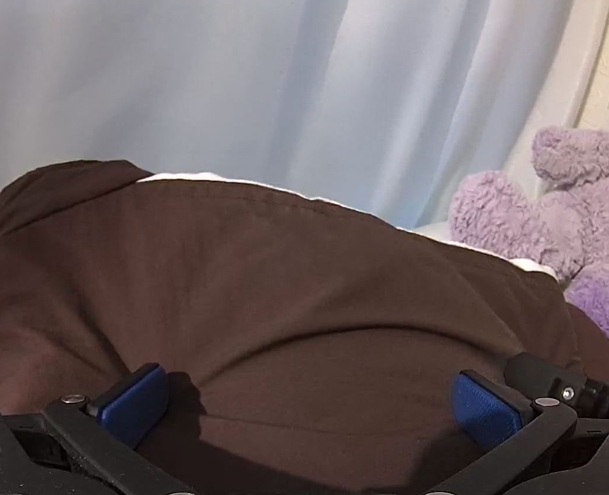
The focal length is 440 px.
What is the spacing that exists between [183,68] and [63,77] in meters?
0.12

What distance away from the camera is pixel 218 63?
0.40 meters

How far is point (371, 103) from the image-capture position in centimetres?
46.4

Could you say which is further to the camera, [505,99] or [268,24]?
[505,99]

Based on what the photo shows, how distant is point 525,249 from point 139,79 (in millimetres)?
390

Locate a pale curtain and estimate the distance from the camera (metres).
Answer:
(191,29), 0.367 metres

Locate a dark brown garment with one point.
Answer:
(250,294)

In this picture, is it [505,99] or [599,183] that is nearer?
[599,183]

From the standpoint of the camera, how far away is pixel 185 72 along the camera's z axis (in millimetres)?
393

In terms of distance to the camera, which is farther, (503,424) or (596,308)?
(596,308)

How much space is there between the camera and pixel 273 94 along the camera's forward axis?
1.420 ft

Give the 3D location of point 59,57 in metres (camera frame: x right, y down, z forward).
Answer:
(-0.225, -0.178, 0.333)

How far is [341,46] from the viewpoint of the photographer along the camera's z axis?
0.41 metres

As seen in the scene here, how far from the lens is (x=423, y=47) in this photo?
432 millimetres

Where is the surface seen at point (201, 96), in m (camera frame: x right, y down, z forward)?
(-0.103, -0.151, 0.414)

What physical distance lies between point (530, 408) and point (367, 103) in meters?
0.42

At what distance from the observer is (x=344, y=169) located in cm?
51.0

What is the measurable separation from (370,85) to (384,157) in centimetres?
9.5

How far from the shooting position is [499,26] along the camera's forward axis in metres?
0.44
